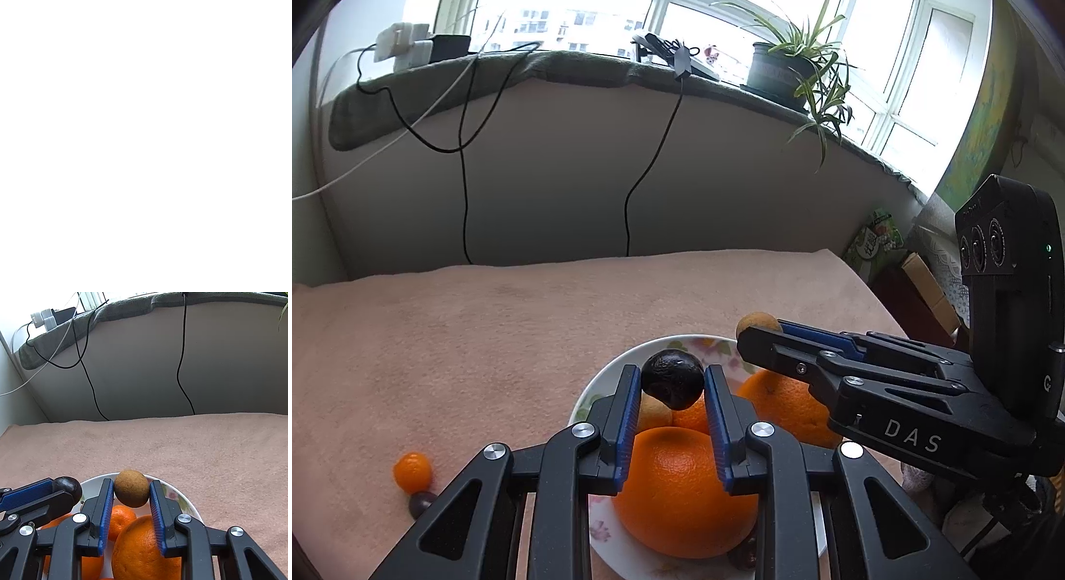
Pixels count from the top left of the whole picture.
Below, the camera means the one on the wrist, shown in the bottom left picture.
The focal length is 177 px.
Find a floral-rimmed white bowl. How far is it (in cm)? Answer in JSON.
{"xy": [188, 503], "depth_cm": 14.6}
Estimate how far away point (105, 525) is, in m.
0.08
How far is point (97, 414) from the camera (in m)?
0.51
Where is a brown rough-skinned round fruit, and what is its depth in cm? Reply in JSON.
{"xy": [131, 492], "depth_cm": 11.0}
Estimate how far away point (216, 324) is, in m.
0.25
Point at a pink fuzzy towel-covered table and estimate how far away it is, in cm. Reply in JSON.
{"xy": [242, 465], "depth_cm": 18.2}
